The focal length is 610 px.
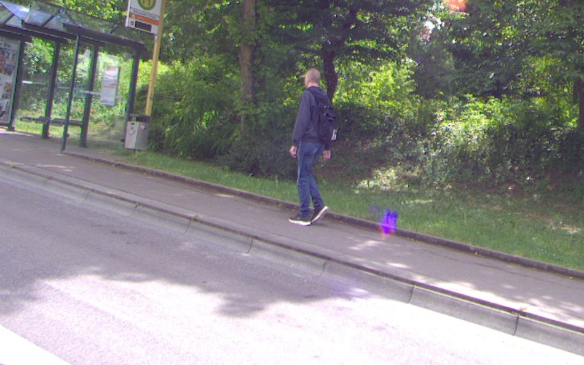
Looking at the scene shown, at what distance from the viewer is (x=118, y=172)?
10821 mm

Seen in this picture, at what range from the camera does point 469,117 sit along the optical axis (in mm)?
16294

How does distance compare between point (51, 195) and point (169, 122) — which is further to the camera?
point (169, 122)

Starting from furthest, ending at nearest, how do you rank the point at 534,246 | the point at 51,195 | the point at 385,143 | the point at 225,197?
1. the point at 385,143
2. the point at 225,197
3. the point at 51,195
4. the point at 534,246

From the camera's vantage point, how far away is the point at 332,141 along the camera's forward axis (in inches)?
298

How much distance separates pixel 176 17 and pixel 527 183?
95.8ft

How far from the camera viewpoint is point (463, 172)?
13.1 m

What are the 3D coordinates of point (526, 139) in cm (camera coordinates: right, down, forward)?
(565, -97, 1393)

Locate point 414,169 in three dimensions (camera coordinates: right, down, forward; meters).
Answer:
(2.82, -0.27, 13.70)

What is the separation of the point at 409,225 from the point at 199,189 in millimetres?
3507

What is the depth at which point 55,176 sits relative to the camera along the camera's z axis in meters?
9.57

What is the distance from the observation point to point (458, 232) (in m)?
7.95

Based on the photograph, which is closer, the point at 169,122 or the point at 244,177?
the point at 244,177

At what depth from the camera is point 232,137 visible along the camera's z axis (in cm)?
1529

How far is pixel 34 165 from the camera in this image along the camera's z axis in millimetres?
10378

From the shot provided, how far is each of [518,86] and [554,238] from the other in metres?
15.2

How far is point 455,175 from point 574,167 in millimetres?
2568

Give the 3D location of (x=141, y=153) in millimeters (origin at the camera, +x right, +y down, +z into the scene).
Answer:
(-2986, -591, 13068)

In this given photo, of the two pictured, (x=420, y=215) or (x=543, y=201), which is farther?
(x=543, y=201)

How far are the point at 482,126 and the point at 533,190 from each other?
4145 mm

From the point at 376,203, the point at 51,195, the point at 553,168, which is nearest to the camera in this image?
the point at 51,195

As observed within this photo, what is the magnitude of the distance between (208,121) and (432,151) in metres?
6.22

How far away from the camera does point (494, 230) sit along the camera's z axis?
27.2ft
